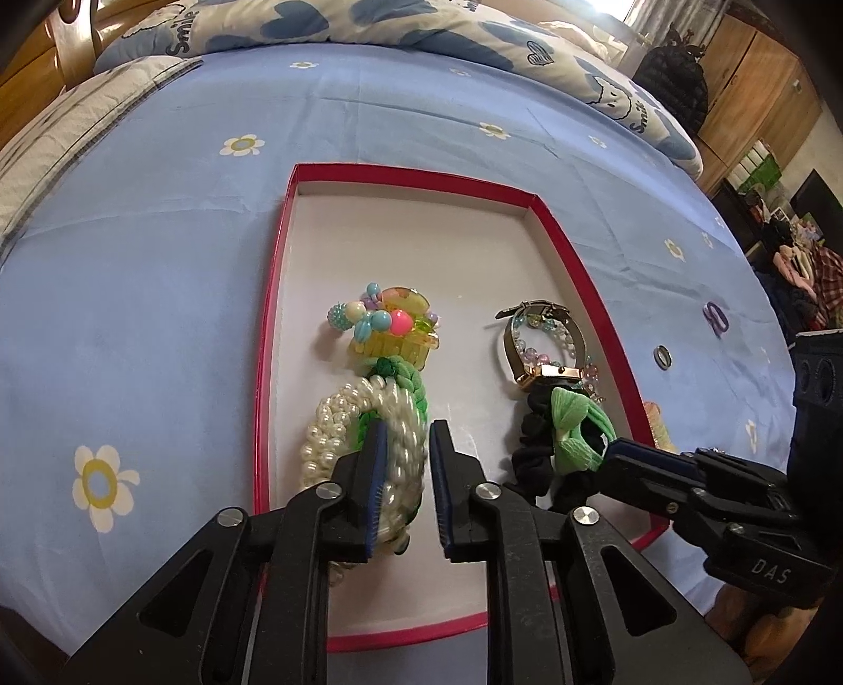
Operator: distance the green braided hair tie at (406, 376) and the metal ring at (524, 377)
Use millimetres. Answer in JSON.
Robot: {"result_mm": 71}
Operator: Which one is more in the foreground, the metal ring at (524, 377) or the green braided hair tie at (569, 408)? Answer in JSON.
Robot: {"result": "green braided hair tie"}
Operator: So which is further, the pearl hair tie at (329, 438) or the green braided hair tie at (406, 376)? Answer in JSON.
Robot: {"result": "green braided hair tie"}
